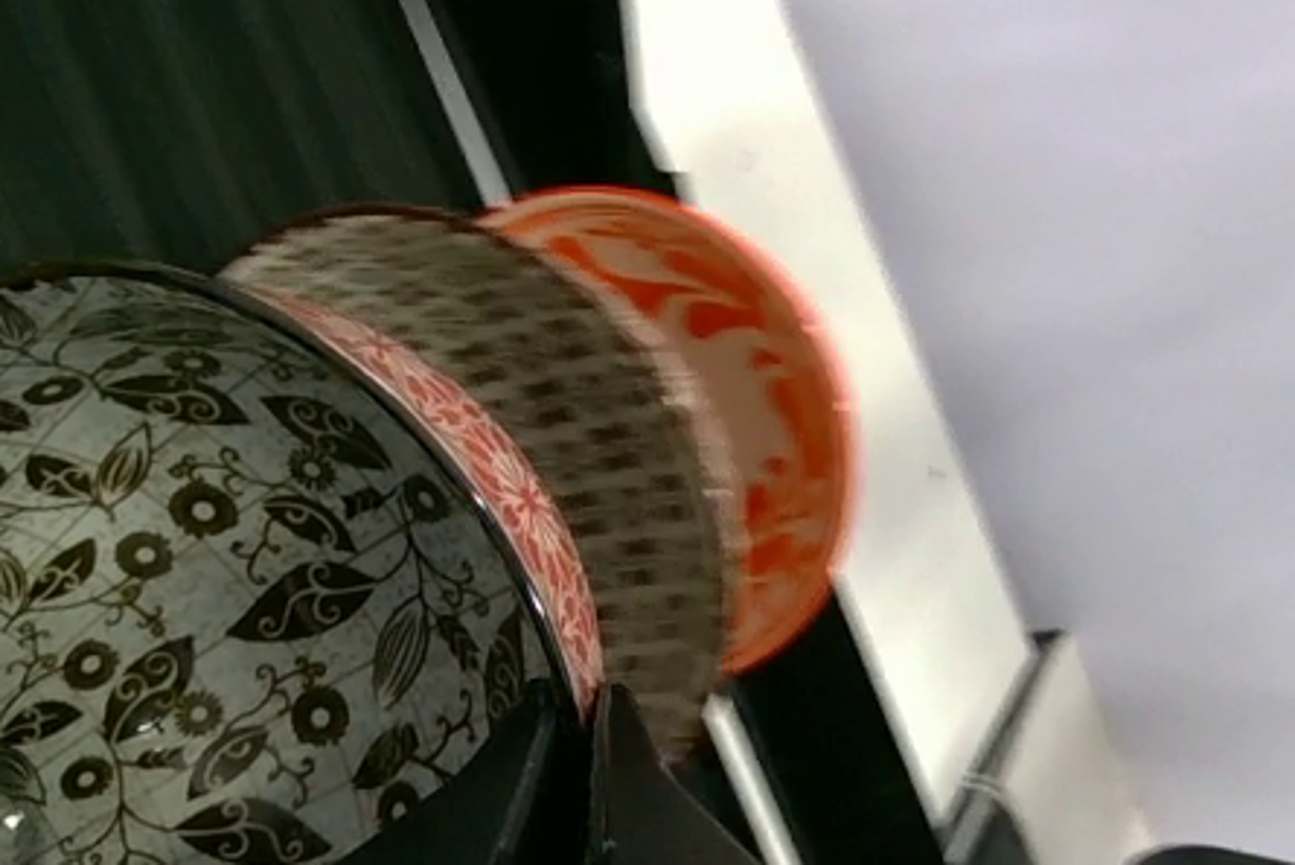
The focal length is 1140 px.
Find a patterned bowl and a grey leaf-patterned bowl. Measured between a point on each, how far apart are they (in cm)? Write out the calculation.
Patterned bowl: at (755, 350), depth ≈ 25.1 cm
Grey leaf-patterned bowl: at (193, 613), depth ≈ 17.9 cm
Gap in the image plane ≈ 11.1 cm
Depth gap = 25.1 - 17.9 = 7.2 cm
Distance = sqrt(gap in the image plane^2 + depth gap^2) = sqrt(11.1^2 + 7.2^2) = 13.2 cm
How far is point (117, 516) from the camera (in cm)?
17.2
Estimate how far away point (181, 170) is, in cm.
26.6
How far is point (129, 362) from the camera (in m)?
0.156
